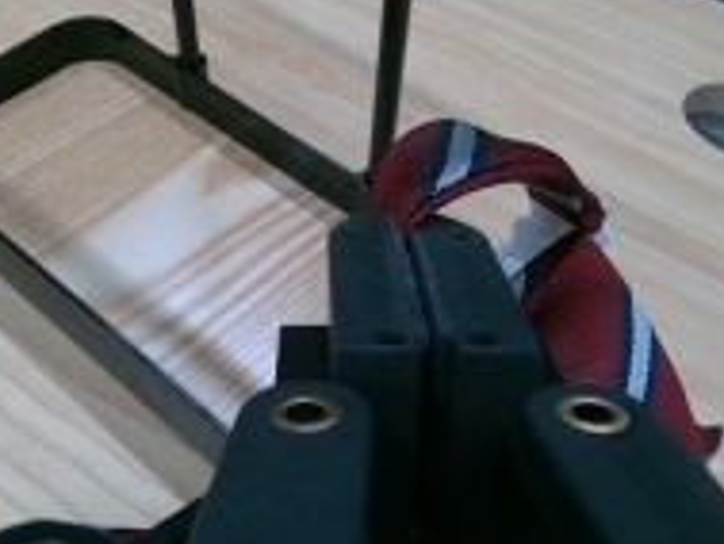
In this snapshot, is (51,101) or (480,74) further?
(480,74)

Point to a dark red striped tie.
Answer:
[557, 270]

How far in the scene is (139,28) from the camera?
370 mm

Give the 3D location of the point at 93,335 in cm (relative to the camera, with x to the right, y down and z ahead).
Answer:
(-7.9, 1.9, 24.4)

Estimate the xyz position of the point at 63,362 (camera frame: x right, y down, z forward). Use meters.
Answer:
(-0.095, 0.028, 0.260)

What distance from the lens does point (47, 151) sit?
303 millimetres

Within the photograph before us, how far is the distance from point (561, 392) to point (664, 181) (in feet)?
0.93

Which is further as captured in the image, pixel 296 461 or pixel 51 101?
pixel 51 101

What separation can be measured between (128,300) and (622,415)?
21.7cm

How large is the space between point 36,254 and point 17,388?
47 millimetres

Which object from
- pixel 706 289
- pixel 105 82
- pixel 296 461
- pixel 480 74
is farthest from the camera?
pixel 480 74

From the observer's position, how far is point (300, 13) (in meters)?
0.39

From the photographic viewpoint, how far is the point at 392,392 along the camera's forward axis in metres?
0.08

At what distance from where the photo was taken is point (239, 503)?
62 millimetres

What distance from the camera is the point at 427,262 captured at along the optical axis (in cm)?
9.8

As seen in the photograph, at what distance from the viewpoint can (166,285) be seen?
27.1cm

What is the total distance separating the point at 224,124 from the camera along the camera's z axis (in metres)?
0.31

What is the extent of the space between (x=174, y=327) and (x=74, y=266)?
42 millimetres
